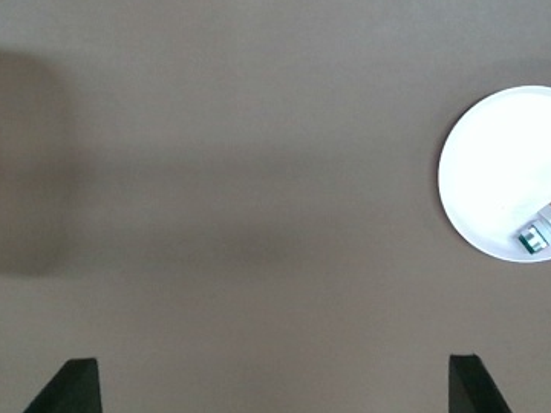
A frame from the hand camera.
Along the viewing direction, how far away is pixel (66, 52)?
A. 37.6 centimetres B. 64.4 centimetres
B. 64.4 centimetres
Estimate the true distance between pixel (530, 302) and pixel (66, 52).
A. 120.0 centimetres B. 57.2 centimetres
B. 57.2 centimetres
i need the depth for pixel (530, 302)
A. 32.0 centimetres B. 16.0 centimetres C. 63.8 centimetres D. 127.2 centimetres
C. 63.8 centimetres
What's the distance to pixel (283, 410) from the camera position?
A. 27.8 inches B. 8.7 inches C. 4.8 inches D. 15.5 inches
A. 27.8 inches
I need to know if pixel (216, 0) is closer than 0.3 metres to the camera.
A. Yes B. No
B. No
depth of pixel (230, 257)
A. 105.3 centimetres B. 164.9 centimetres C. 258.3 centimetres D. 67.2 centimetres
D. 67.2 centimetres
